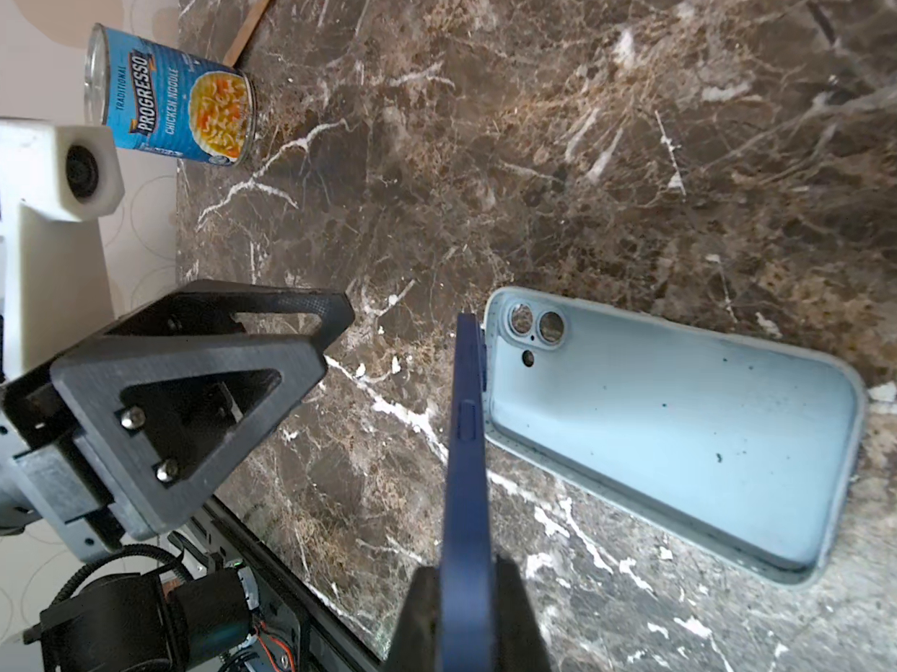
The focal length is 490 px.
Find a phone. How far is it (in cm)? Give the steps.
Pixel: (706, 429)
Opposite edges: (638, 516), (685, 326)
Span in pixels = sqrt((685 - 638)^2 + (516 - 326)^2) = 196 px
Physical span ≈ 7.6 cm
Distance from the camera = focal length * physical span / span in pixels = 490 * 7.6 / 196 = 19.0 cm
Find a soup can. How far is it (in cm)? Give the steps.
Pixel: (172, 104)
Opposite edges: (150, 151), (182, 51)
Span in pixels = sqrt((182 - 150)^2 + (151 - 51)^2) = 105 px
Physical span ≈ 8.1 cm
Distance from the camera = focal length * physical span / span in pixels = 490 * 8.1 / 105 = 37.8 cm
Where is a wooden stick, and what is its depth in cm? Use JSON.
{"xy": [263, 2], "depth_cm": 41.7}
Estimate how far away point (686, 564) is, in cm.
18.8
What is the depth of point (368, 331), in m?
0.328
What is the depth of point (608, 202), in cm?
20.7
